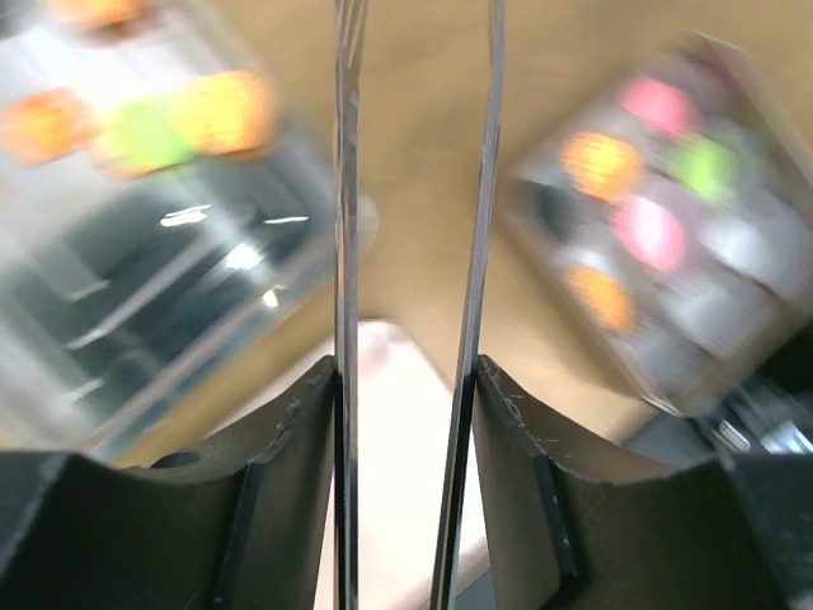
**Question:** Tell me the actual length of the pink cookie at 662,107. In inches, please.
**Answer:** 2.3 in

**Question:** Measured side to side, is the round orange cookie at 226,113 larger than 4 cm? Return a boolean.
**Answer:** True

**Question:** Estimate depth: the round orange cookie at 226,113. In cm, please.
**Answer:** 31.2 cm

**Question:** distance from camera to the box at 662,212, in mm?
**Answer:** 362 mm

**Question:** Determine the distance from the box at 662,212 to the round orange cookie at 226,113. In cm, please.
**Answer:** 31.0 cm

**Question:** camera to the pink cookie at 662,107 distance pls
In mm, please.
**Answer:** 364 mm

